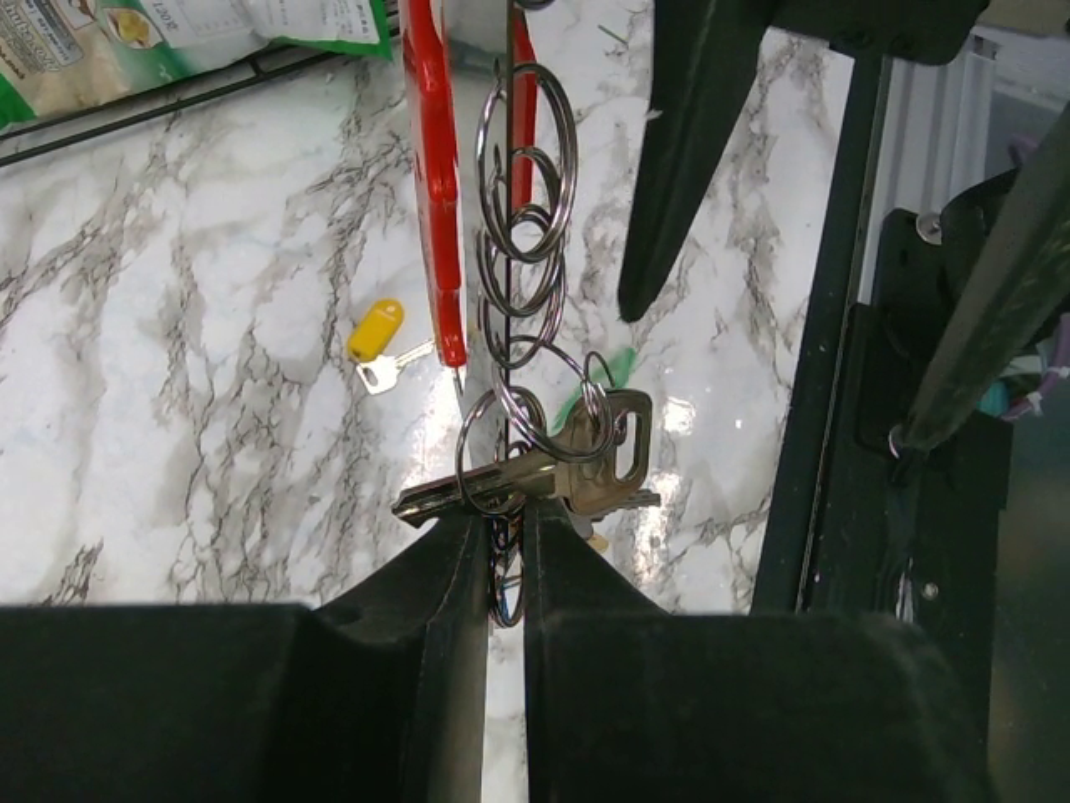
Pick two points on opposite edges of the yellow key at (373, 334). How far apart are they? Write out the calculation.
True size ≈ 4.8 cm
Edges: (355, 359), (398, 301)
Size in the image = √((398 − 355)² + (359 − 301)²) = 72 px
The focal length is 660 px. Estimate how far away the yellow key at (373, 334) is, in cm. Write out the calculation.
Distance from the camera = focal length × true size / size in the image = 660 × 4.8 / 72 = 44.0 cm
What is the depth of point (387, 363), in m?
0.420
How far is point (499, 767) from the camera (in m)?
0.361
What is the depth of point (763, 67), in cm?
53.9
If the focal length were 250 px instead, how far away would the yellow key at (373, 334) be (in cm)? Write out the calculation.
Distance from the camera = focal length × true size / size in the image = 250 × 4.8 / 72 = 16.7 cm
